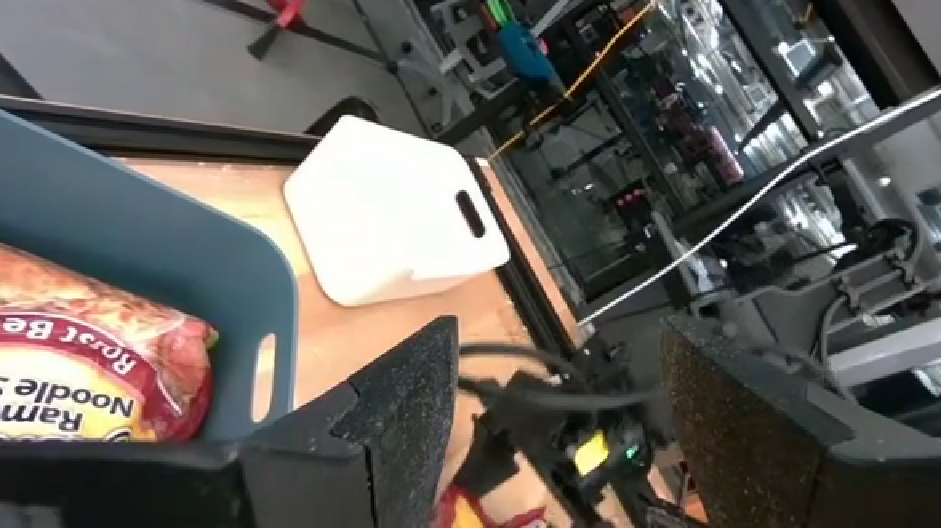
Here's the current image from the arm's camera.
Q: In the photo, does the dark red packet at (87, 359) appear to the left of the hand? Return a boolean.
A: true
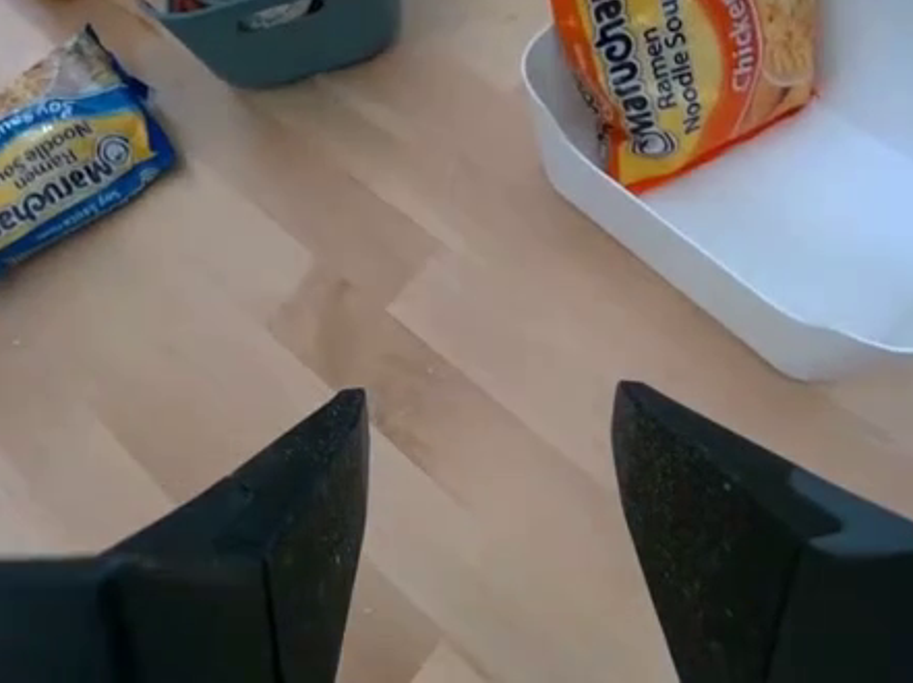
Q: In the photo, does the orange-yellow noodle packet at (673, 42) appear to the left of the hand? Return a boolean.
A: false
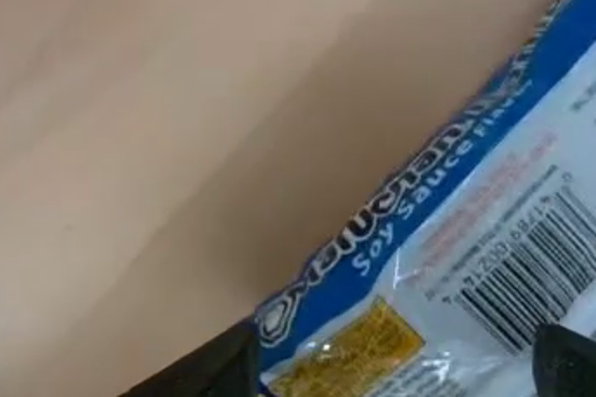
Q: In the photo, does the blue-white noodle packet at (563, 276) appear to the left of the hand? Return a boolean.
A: false
